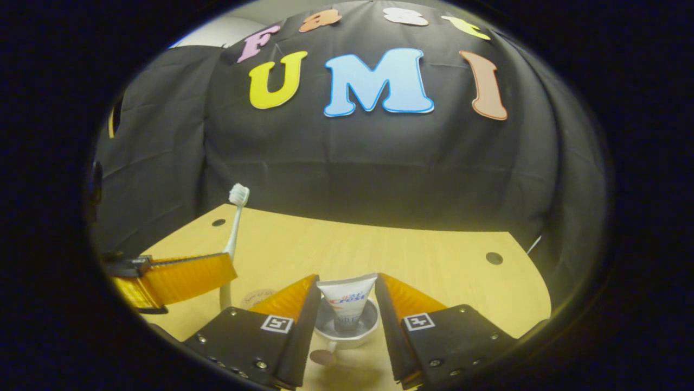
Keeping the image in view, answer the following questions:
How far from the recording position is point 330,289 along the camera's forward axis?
0.391 feet

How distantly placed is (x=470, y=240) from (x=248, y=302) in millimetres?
548

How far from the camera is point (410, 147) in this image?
480 mm

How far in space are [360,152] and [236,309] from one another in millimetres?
545

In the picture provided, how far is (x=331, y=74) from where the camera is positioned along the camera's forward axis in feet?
1.594

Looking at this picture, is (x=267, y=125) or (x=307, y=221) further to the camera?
(x=267, y=125)

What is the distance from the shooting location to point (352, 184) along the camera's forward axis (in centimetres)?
58.1

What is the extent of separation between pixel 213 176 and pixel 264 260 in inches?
28.66

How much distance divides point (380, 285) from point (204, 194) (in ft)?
3.446

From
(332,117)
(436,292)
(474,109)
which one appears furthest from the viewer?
(332,117)

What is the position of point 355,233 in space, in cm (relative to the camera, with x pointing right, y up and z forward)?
(2.1, -9.8, 45.9)

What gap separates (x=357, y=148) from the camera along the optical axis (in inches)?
21.21

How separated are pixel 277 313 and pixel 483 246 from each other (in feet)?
1.604

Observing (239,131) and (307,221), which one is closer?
(307,221)

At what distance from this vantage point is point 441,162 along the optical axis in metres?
0.464

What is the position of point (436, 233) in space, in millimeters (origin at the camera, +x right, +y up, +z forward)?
(248, -103, 436)

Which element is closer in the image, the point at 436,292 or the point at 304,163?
the point at 436,292

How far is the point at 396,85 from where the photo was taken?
0.420 meters

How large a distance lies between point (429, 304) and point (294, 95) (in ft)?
2.539

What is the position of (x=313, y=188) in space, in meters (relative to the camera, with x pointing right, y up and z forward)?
(-0.128, 0.050, 0.634)

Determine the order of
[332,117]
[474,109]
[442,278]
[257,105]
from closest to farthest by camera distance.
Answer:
[442,278] → [474,109] → [332,117] → [257,105]

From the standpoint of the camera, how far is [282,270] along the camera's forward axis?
31.8 centimetres

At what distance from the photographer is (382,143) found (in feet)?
1.658
